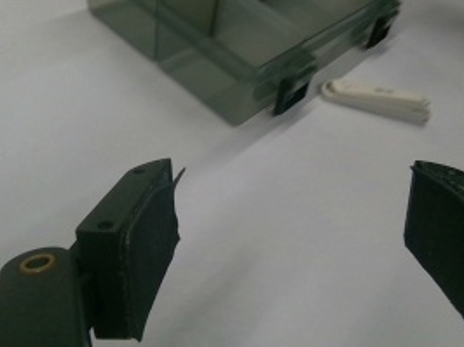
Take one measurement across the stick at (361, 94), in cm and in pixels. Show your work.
True span ≈ 7.2 cm
Edges: (322, 85), (430, 112)
Span in the image = √((430 - 322)² + (112 - 85)²) = 111 px
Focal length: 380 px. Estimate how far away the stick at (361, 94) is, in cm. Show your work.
Distance = focal length · true span / span in the image = 380 · 7.2 / 111 = 24.6 cm
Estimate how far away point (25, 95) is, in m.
0.19
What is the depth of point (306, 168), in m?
0.20
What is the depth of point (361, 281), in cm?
17.3
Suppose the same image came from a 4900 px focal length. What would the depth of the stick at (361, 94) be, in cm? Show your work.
Distance = focal length · true span / span in the image = 4900 · 7.2 / 111 = 317.8 cm
